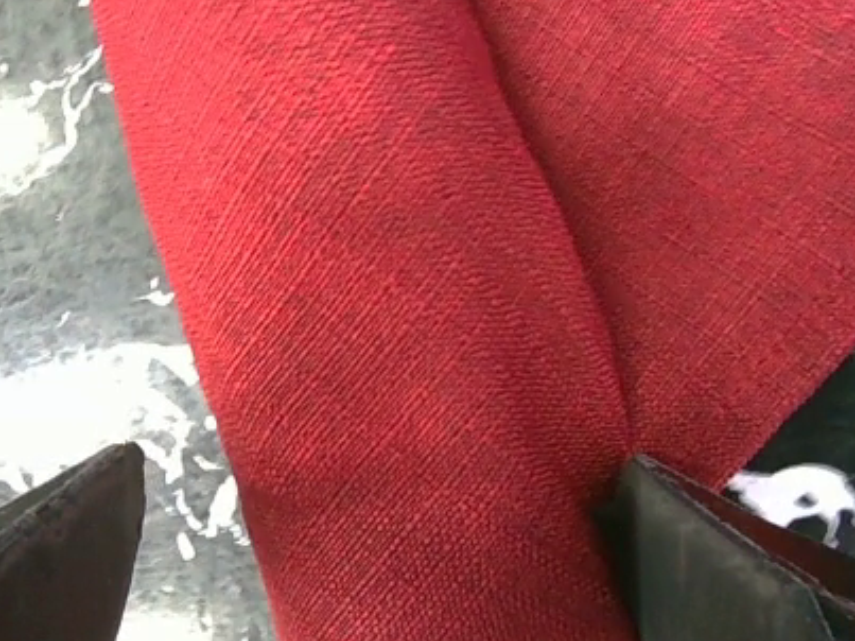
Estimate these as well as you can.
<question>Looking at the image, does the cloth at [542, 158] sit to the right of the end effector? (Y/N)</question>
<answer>Y.</answer>
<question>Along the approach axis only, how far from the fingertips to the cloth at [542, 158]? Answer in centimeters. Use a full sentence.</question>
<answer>Along the gripper's pointing direction, the cloth at [542, 158] lies ahead of the fingertips by 3.7 centimeters.</answer>
